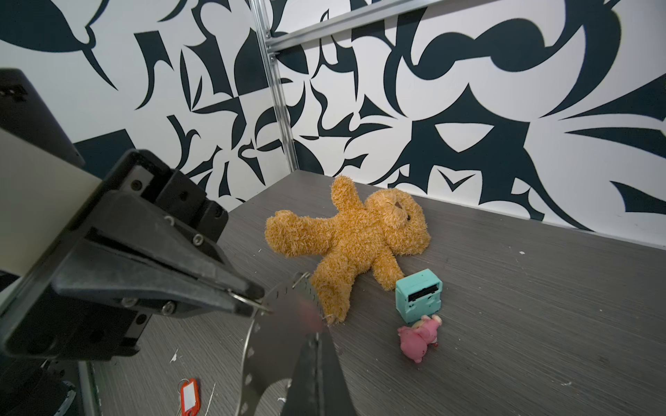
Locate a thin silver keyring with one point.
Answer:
(246,300)

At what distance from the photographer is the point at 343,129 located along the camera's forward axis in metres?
0.750

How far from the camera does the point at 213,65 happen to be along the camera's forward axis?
694 millimetres

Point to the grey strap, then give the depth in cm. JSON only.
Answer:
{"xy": [274, 324], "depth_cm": 10.2}

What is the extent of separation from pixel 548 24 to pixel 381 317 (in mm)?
528

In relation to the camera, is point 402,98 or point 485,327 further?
point 402,98

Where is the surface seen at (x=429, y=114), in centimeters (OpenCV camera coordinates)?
(27.0, -21.8, 56.7)

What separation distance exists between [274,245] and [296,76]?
622 mm

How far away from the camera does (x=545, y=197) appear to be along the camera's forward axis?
19.14 inches

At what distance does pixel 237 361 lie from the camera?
1.177ft

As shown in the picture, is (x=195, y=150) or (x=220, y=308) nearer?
(x=220, y=308)

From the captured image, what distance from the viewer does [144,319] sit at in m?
0.146

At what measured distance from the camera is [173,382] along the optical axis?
349 millimetres

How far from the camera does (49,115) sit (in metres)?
0.151

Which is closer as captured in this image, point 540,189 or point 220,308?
point 220,308

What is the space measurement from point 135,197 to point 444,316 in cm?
40.4

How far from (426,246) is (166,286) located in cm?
47.2

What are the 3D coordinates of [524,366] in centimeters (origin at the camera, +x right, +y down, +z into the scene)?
(25.5, 18.1, 28.8)

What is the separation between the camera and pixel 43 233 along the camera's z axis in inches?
4.08
